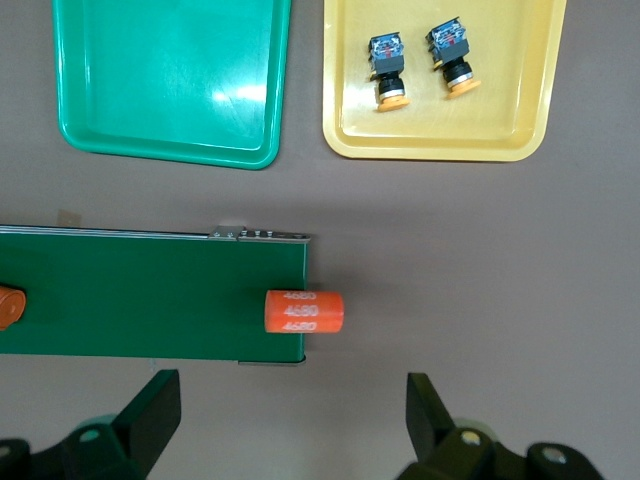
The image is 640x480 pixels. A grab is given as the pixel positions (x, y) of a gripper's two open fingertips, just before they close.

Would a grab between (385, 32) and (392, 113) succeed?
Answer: Yes

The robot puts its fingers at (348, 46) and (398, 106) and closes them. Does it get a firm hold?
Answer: No

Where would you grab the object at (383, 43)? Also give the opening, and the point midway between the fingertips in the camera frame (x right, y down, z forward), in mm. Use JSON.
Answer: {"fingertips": [[361, 79], [409, 70]], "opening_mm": 57, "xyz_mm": [74, -196, 452]}

